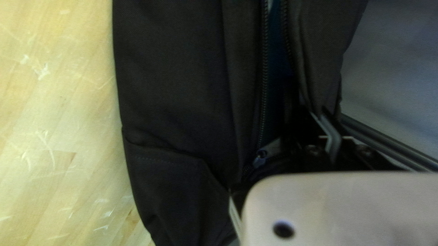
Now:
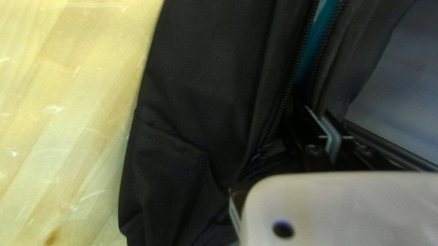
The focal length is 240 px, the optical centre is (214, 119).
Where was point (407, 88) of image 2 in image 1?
[393, 69]
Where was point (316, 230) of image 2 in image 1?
on the gripper
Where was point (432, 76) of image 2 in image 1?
[419, 55]
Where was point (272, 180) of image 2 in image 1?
on the gripper
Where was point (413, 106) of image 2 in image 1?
[399, 89]
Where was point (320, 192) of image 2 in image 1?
on the gripper
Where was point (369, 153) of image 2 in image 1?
on the gripper
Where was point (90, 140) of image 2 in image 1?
out of view
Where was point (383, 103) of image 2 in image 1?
[367, 87]
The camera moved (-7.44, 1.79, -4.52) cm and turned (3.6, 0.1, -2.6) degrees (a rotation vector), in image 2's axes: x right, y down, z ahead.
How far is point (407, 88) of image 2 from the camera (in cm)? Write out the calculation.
Same point in image 1: (393, 69)
Lens distortion: small
With the camera's turn undone = (393, 69) rotated by (-3.6, -0.1, 2.6) degrees = (392, 93)
Parallax in x = 392 - 407 = -15 px
Pixels from centre = 392 - 214 = 178 px
Depth = (focal length * move right - pixels from centre * move ahead) / parallax = (240 * (-7.44) - 178 * (-4.52)) / (-15) = (-1785.6 - (-804.56)) / (-15) = -981.04 / (-15) = 65.4 cm
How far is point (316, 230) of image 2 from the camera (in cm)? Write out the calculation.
Same point in image 1: it moves with the camera, so can't triangulate
Depth ≈ 6.7 cm
